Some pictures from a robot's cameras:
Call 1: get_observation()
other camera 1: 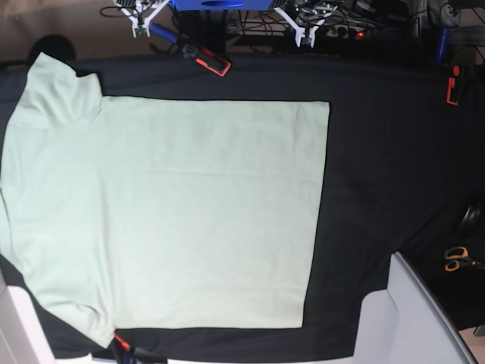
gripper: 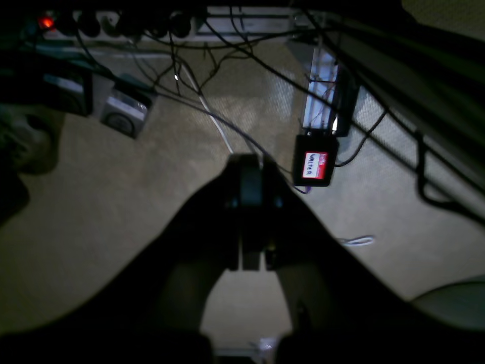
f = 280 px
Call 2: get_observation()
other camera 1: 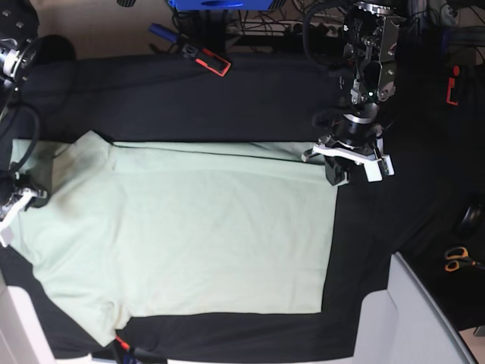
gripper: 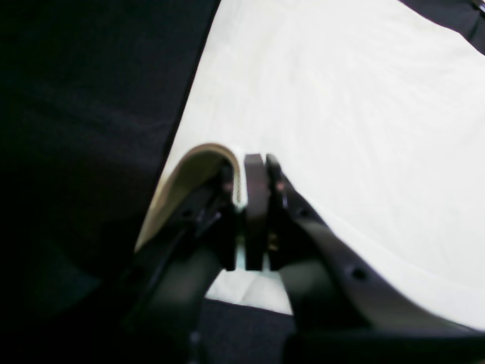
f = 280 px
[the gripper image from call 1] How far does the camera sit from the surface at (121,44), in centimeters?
roughly 60.1 centimeters
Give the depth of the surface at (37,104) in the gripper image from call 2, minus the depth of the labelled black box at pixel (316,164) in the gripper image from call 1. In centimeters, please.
-47.0 centimeters
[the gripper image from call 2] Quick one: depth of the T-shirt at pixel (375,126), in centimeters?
roughly 28.4 centimeters
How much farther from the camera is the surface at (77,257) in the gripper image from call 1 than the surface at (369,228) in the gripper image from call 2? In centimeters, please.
81.2 centimeters
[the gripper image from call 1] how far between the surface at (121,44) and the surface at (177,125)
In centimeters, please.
roughly 21.3 centimeters
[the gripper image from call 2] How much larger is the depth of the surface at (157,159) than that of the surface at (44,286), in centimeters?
roughly 4.3 centimeters
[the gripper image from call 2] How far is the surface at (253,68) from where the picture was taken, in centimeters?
roughly 24.8 centimeters
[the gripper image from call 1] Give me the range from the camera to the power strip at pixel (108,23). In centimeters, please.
roughly 47.2 centimeters
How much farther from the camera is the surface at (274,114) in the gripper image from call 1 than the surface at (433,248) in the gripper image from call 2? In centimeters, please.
41.4 centimeters
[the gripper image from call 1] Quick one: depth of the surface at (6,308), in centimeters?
roughly 131.5 centimeters
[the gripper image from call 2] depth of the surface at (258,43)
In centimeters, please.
roughly 25.9 centimeters
